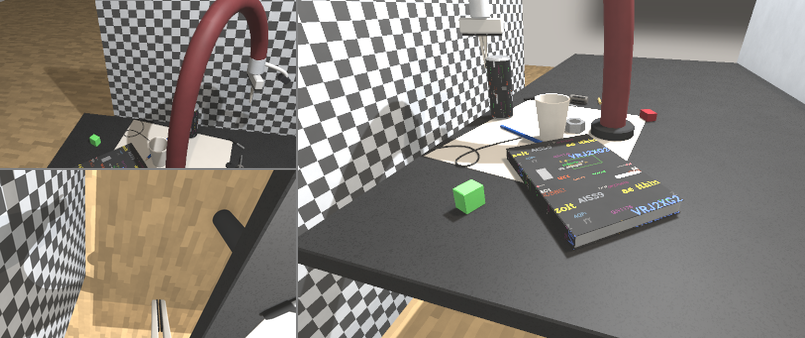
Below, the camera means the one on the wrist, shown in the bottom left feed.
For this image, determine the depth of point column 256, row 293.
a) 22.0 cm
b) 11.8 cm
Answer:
a
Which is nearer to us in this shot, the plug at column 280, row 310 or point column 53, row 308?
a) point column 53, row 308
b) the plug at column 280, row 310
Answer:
b
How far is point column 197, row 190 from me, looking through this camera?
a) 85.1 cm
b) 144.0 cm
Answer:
a
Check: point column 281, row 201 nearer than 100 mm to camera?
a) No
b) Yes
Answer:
a
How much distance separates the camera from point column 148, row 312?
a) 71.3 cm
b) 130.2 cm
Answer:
b
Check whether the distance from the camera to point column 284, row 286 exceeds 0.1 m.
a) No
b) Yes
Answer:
b
